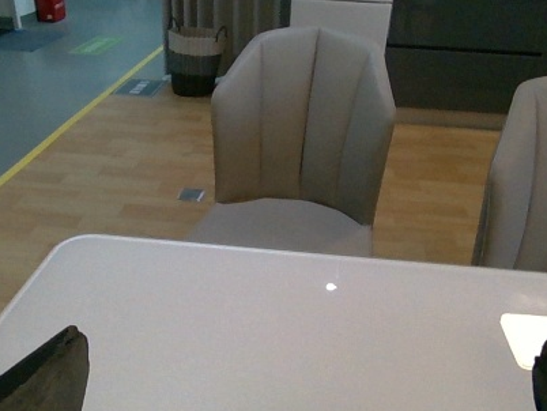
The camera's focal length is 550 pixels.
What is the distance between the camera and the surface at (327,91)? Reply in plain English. From the lens, the surface at (327,91) is about 126.5 cm away.
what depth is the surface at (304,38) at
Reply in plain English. The picture puts the surface at (304,38) at a depth of 124.6 cm.
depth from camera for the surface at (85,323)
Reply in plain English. From the viewpoint of this photo, the surface at (85,323) is 63.9 cm away.
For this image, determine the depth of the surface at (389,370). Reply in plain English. From the look of it, the surface at (389,370) is 58.7 cm from the camera.
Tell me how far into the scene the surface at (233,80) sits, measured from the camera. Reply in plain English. Looking through the camera, the surface at (233,80) is about 123.0 cm away.
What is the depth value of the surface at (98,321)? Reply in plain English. The camera is separated from the surface at (98,321) by 64.3 cm.
